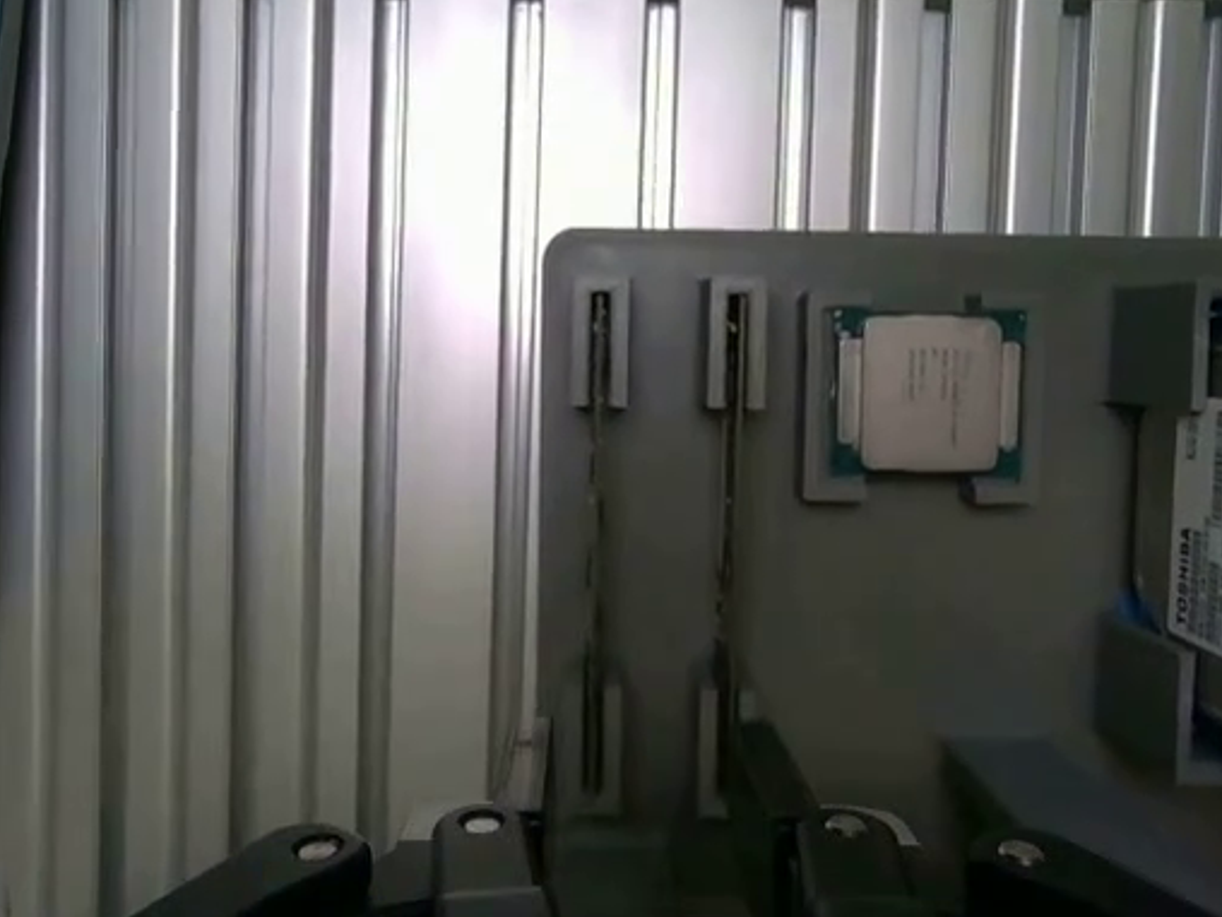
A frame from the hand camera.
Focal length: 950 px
I need the width of the square silver processor chip.
[A] 4.8 cm
[B] 7.5 cm
[A] 4.8 cm
Estimate the camera's range to the square silver processor chip.
[A] 115.9 cm
[B] 25.6 cm
[C] 54.4 cm
[D] 246.8 cm
[B] 25.6 cm
